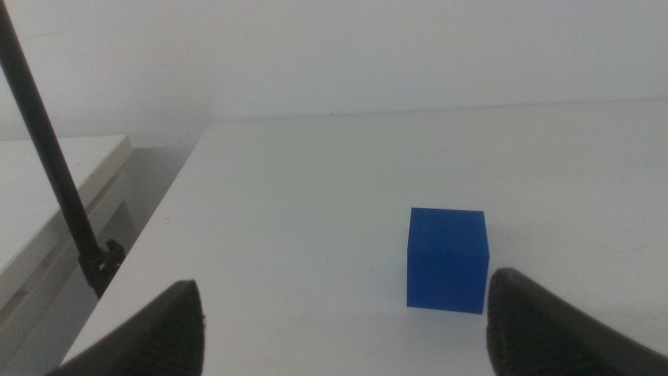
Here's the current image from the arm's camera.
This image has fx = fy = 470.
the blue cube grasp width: 50 mm
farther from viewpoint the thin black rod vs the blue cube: The thin black rod
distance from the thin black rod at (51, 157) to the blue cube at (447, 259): 345 mm
